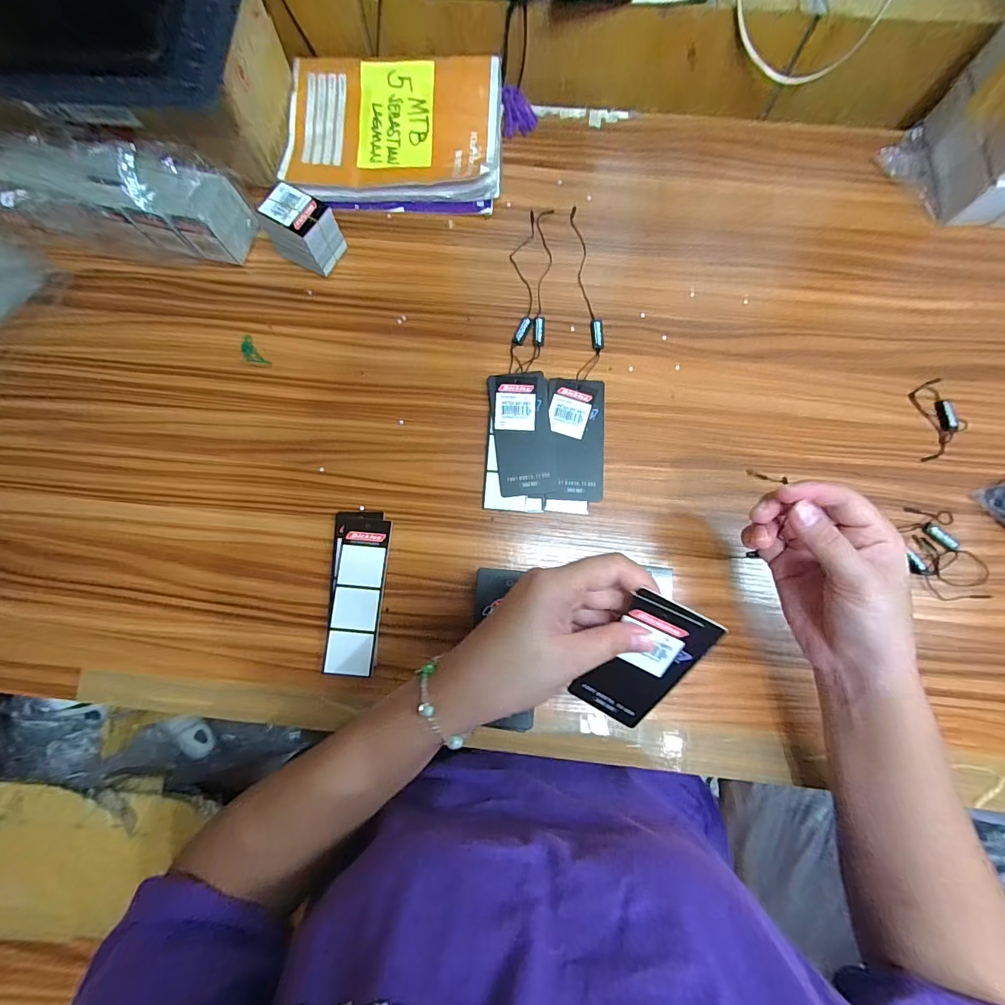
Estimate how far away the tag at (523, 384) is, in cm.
38.6
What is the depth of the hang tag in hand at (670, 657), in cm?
25.7
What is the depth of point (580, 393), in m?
0.38
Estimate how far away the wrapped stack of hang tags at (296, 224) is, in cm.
38.7
